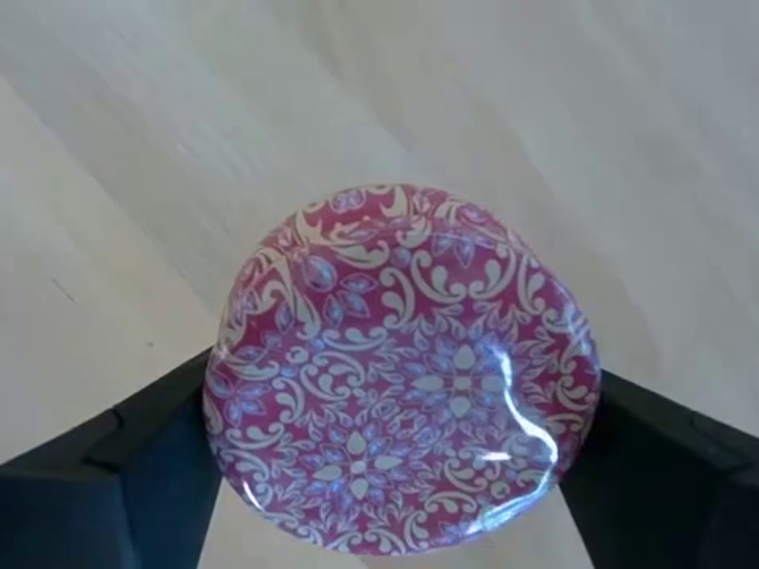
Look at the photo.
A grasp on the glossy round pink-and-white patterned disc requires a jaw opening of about 0.060 m.
